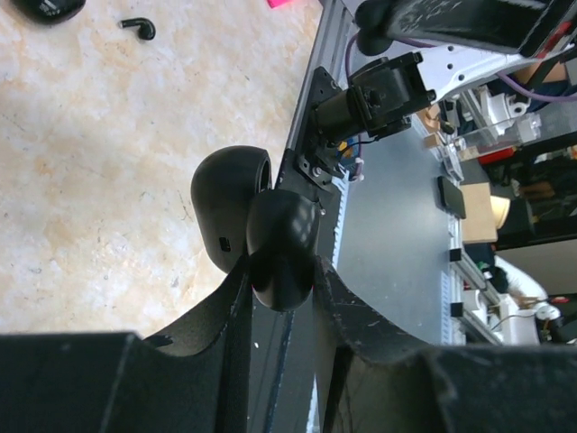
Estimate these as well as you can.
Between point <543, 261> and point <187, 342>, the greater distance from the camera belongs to point <543, 261>.
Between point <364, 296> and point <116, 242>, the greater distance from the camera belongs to point <364, 296>.
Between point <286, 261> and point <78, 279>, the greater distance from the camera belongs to point <78, 279>.
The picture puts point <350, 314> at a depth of 94 millimetres.
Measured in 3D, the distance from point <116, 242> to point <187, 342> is 251 millimetres.
